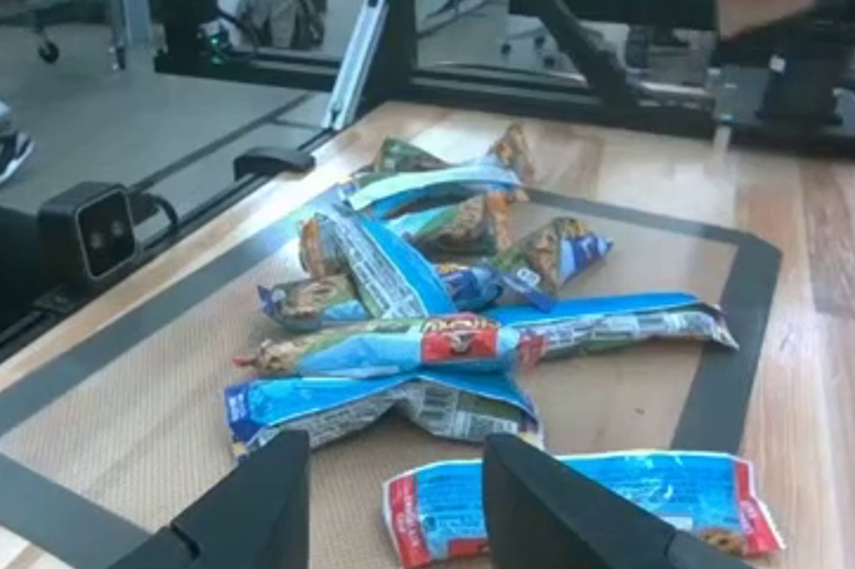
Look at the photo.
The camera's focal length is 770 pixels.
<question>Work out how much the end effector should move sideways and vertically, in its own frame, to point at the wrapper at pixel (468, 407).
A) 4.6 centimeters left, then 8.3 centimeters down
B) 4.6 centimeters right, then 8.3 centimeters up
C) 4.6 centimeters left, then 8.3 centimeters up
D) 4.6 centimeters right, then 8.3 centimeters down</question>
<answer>D)</answer>
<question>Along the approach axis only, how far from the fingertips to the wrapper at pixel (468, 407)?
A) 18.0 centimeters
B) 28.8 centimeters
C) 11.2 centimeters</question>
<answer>A)</answer>
